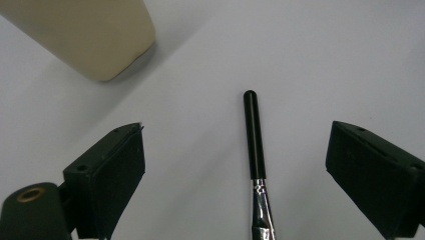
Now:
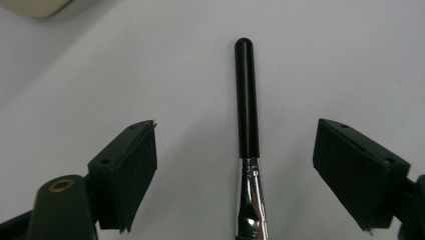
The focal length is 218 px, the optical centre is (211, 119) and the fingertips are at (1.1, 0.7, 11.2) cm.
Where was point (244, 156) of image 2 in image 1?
[254, 178]
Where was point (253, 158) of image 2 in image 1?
[261, 179]
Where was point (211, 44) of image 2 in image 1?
[226, 95]
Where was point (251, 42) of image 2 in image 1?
[255, 93]
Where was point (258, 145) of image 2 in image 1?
[264, 168]
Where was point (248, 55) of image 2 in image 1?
[253, 101]
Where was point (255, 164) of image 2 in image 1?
[262, 183]
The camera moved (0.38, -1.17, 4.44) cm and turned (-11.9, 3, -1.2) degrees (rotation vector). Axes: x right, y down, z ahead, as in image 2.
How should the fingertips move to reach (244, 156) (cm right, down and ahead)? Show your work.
In image 1: (254, 178)
Lens distortion: small
Corrected for the turn = (254, 178) rotated by (11.9, -3, 1.2) degrees = (240, 132)
Shift in y = 132 − 156 = -24 px
Pixels from centre = 132 − 119 = 13 px
Depth = (focal length × move down − pixels from centre × move ahead) / shift = (218 × (-1.17) − 13 × 4.44) / (-24) = (-255.06 − 57.72) / (-24) = -312.78 / (-24) = 13.0 cm
Right of the camera = (x − centre x) × depth / focal length = (244 − 211) × 13.0 / 218 = 2.0 cm
Down from the camera = (y − centre y) × depth / focal length = (156 − 119) × 13.0 / 218 = 2.2 cm
Offset = (right, down, depth) − fingertips = (2.0, 2.2, 13.0) − (1.1, 0.7, 11.2) = (0.9, 1.5, 1.8) cm
Would closing now pinch that exact spot? no
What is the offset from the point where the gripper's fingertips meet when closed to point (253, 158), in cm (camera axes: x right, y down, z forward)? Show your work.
In image 1: (261, 179)
Lens distortion: small
Corrected for the turn = (261, 179) rotated by (11.9, -3, 1.2) degrees = (247, 133)
Shift in y = 133 − 158 = -25 px
Pixels from centre = 133 − 119 = 14 px
Depth = (focal length × move down − pixels from centre × move ahead) / shift = (218 × (-1.17) − 14 × 4.44) / (-25) = (-255.06 − 62.16) / (-25) = -317.22 / (-25) = 12.7 cm
Right of the camera = (x − centre x) × depth / focal length = (253 − 211) × 12.7 / 218 = 2.4 cm
Down from the camera = (y − centre y) × depth / focal length = (158 − 119) × 12.7 / 218 = 2.3 cm
Offset = (right, down, depth) − fingertips = (2.4, 2.3, 12.7) − (1.1, 0.7, 11.2) = (1.3, 1.6, 1.5) cm
Would closing now pinch that exact spot? no
